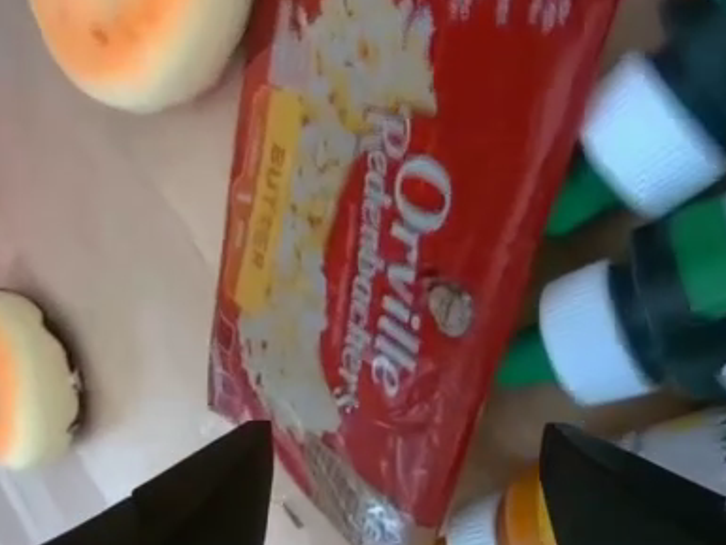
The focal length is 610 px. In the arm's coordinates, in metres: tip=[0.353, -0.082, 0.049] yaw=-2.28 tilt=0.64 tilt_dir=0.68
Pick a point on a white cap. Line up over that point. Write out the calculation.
White cap: at (600, 376)
Going straight down, the gripper lands at: (465, 411)
Error right in the picture ≈ 0.026 m
Error up in the picture ≈ 0.010 m
Picture right, in the arm's axes = (cos(yaw), sin(yaw)) = (cos(-2.28), sin(-2.28)) = (-0.651, -0.759)
Picture up, in the arm's axes = (-sin(yaw), cos(yaw)) = (0.759, -0.651)
Move = error right · picture right + error up · picture up = 0.026 · (-0.651, -0.759) + 0.010 · (0.759, -0.651) = (-0.009, -0.026) m
Goal = tip + move = (0.353, -0.082) + (-0.009, -0.026) = (0.344, -0.108) m
Length of the move = √((-0.009)² + (-0.026)²) = 0.028 m
Lined up to begin with (within 0.02 m)? 0.028 ≥ 0.02, so no
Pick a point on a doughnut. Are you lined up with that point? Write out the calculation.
Doughnut: at (10, 378)
Going straight down, the gripper lands at: (465, 411)
Error right in the picture ≈ -0.205 m
Error up in the picture ≈ -0.028 m (measured in the arm's xy plane; from this camera angle, the point appears above the landing spot)
Picture right, in the arm's axes = (cos(yaw), sin(yaw)) = (cos(-2.28), sin(-2.28)) = (-0.651, -0.759)
Picture up, in the arm's axes = (-sin(yaw), cos(yaw)) = (0.759, -0.651)
Move = error right · picture right + error up · picture up = -0.205 · (-0.651, -0.759) + (-0.028) · (0.759, -0.651) = (0.112, 0.174) m
Goal = tip + move = (0.353, -0.082) + (0.112, 0.174) = (0.465, 0.092) m
Length of the move = √(0.112² + 0.174²) = 0.207 m
Lined up (within 0.02 m)? 0.207 ≥ 0.02, so no
